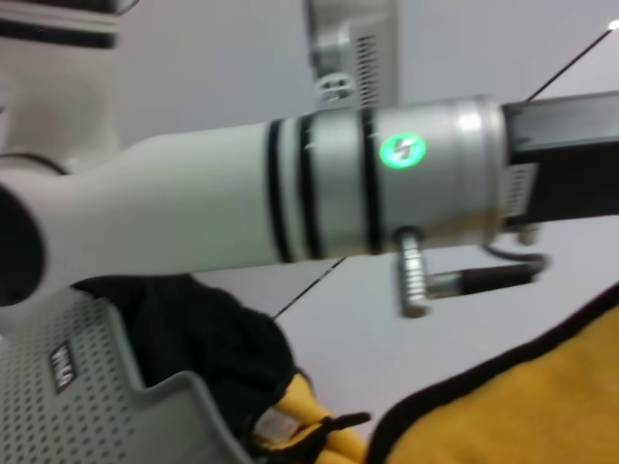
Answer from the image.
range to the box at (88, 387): 0.422 metres.
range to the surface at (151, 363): 0.412 metres.
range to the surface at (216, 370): 0.526 metres.
